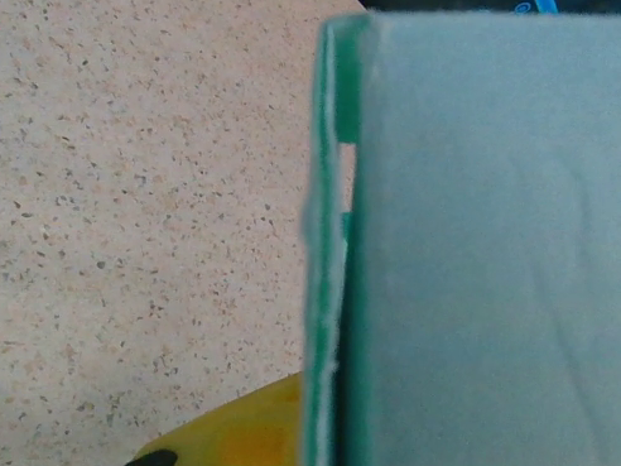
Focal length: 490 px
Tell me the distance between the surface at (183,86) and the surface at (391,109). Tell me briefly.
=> Looks like 0.215 m.
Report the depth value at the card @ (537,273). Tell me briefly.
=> About 0.055 m from the camera.
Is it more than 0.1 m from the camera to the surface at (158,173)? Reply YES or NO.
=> YES.
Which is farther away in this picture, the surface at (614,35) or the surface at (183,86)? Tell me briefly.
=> The surface at (183,86).
